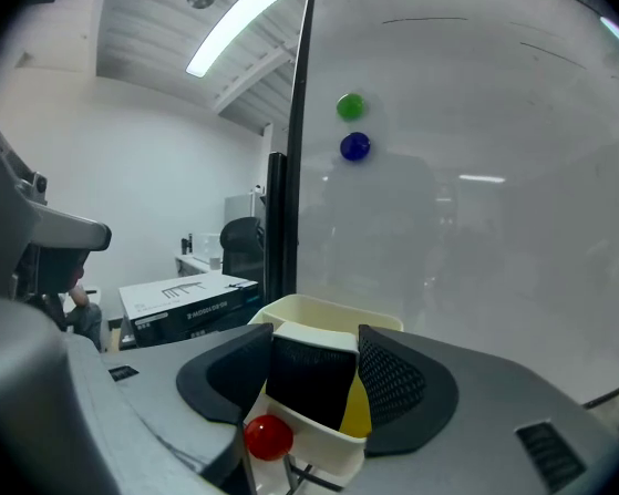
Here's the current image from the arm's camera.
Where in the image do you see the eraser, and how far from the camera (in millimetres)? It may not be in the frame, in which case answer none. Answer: (312, 379), 90 mm
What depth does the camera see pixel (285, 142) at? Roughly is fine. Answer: 2865 mm.
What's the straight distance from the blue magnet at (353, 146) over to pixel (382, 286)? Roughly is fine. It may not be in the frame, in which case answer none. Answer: 141 mm.
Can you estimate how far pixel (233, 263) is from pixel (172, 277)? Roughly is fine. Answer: 1595 mm.
